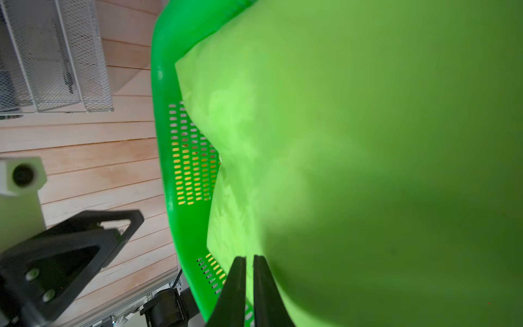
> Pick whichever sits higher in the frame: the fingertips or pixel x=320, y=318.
The fingertips are higher in the frame.
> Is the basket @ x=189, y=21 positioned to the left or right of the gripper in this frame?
It's left for the basket @ x=189, y=21.
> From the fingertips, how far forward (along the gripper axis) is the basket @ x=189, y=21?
Around 11.2cm to go.
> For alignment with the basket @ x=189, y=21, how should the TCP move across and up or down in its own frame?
Move the gripper 5.2cm to the left and 11.6cm up.
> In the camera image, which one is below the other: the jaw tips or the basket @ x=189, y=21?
In the camera image, the jaw tips are below the basket @ x=189, y=21.
